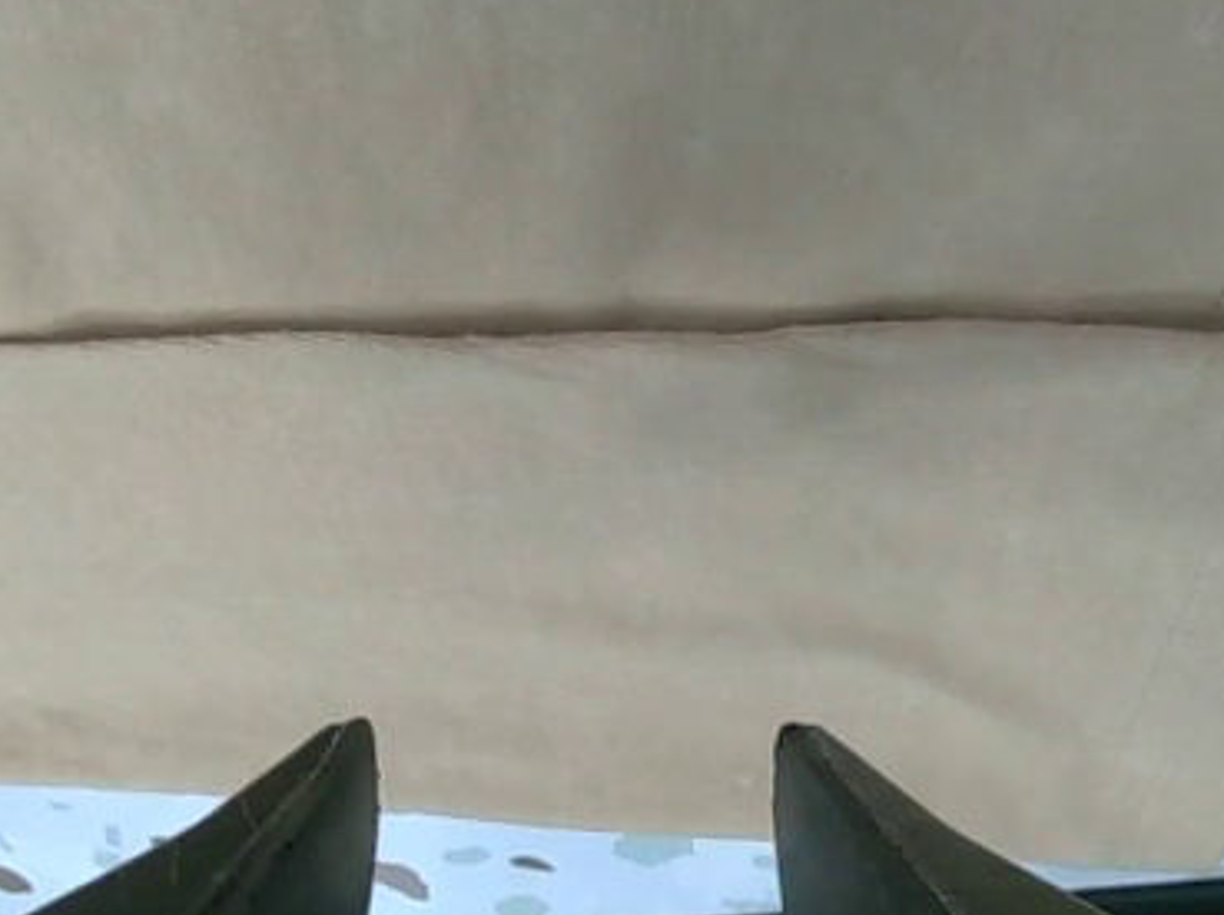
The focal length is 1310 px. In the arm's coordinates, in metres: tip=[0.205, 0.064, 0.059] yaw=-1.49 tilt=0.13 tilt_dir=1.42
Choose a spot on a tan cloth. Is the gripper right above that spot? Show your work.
Tan cloth: at (177, 54)
Where the gripper would land: (623, 429)
Error right in the picture ≈ -0.052 m
Error up in the picture ≈ 0.053 m
Picture right, in the arm's axes = (cos(yaw), sin(yaw)) = (cos(-1.49), sin(-1.49)) = (0.081, -0.997)
Picture up, in the arm's axes = (-sin(yaw), cos(yaw)) = (0.997, 0.081)
Move = error right * picture right + error up * picture up = -0.052 * (0.081, -0.997) + 0.053 * (0.997, 0.081) = (0.049, 0.056) m
Target = tip + move = (0.205, 0.064) + (0.049, 0.056) = (0.254, 0.120) m
Distance to move = sqrt(0.049^2 + 0.056^2) = 0.074 m
Lined up (within 0.02 m)? 0.074 >= 0.02, so no
